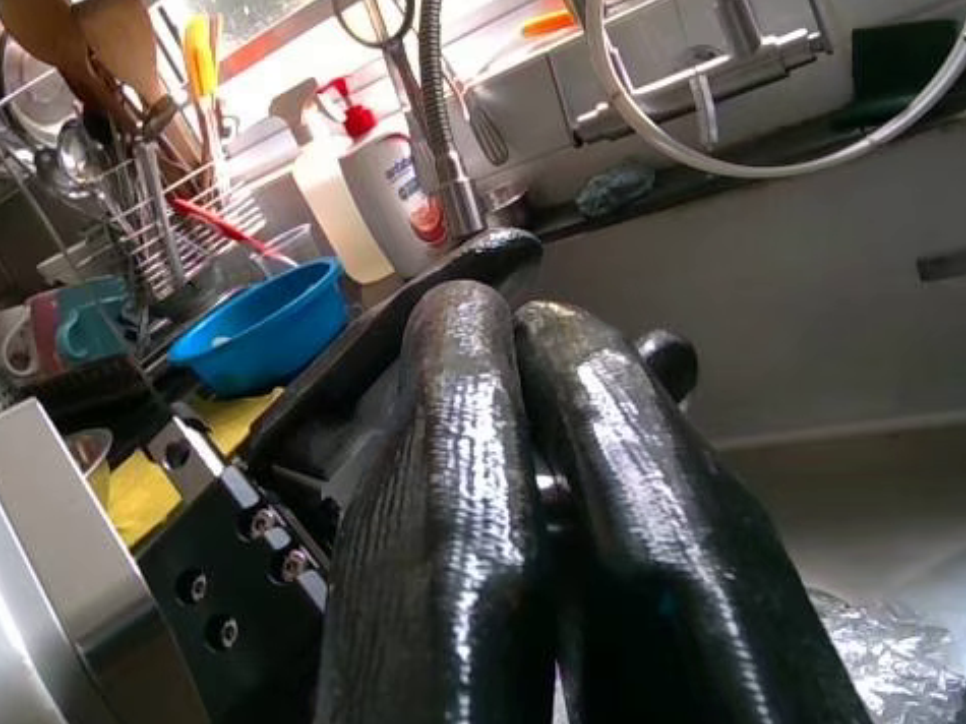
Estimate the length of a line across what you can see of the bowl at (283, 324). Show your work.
Actual size ≈ 13.3 cm
Endpoints: (201, 379), (338, 288)
Size in the image = √((338 - 201)² + (379 - 288)²) = 164 px
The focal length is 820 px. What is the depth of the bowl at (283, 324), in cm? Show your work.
Depth = focal length · actual size / size in the image = 820 · 13.3 / 164 = 66.5 cm
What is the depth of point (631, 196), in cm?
62.3
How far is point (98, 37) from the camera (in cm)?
67.4
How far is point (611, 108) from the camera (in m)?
0.605
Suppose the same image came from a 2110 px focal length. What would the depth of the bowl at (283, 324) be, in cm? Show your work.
Depth = focal length · actual size / size in the image = 2110 · 13.3 / 164 = 171.1 cm
